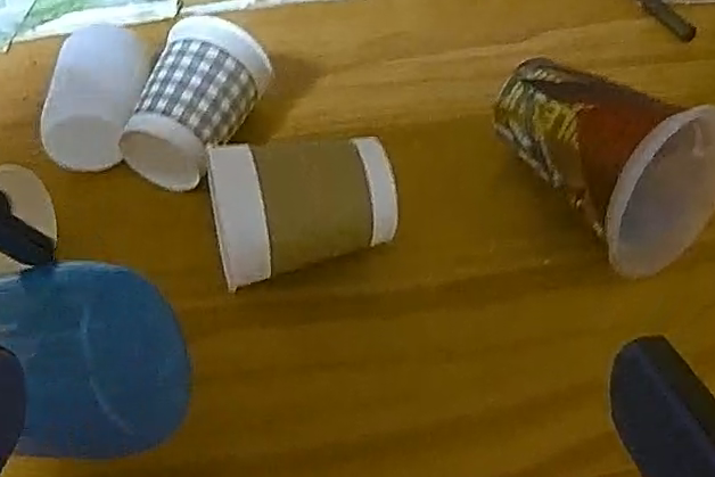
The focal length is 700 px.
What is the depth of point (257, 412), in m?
0.291
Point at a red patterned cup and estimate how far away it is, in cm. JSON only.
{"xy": [618, 164], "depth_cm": 28.6}
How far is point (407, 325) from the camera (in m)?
0.317
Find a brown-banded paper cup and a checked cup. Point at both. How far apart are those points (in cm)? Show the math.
Brown-banded paper cup: pixel (305, 210), depth ≈ 31.2 cm
Checked cup: pixel (197, 96), depth ≈ 38.1 cm
Gap in the image plane ≈ 8.2 cm
Depth gap = 38.1 - 31.2 = 6.9 cm
Distance = √(gap in the image plane² + depth gap²) = √(8.2² + 6.9²) = 10.7 cm
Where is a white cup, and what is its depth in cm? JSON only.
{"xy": [89, 96], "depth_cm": 40.0}
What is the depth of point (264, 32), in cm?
52.0
